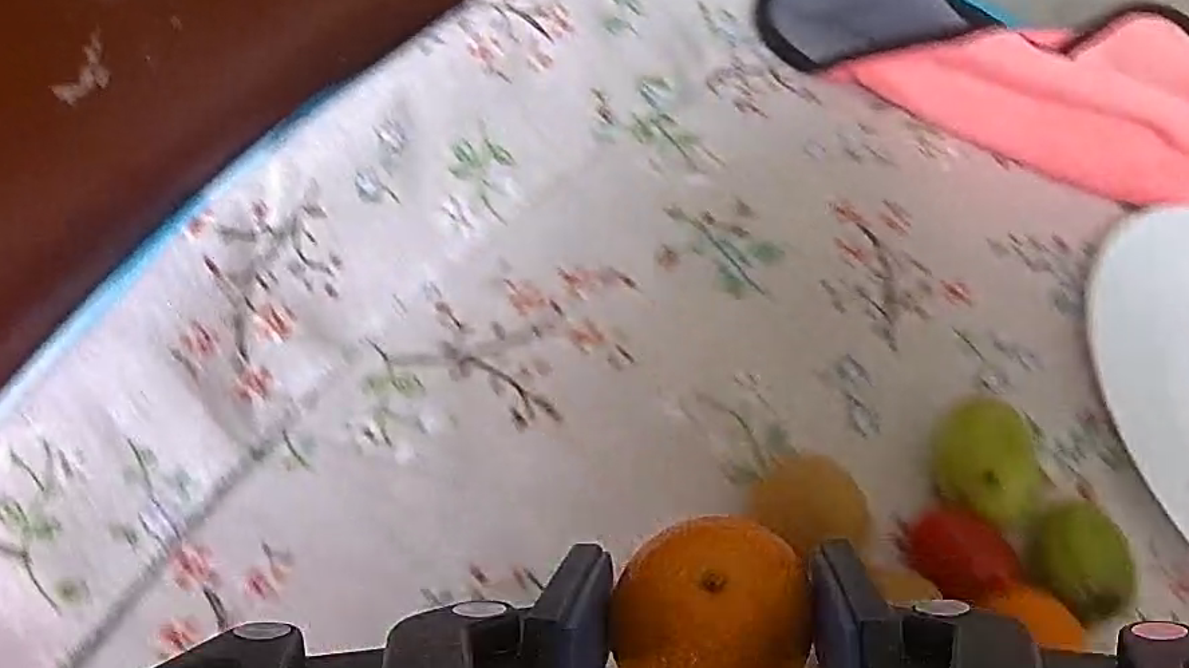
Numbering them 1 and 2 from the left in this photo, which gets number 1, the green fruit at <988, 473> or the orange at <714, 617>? the orange
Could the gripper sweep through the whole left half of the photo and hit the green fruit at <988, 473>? no
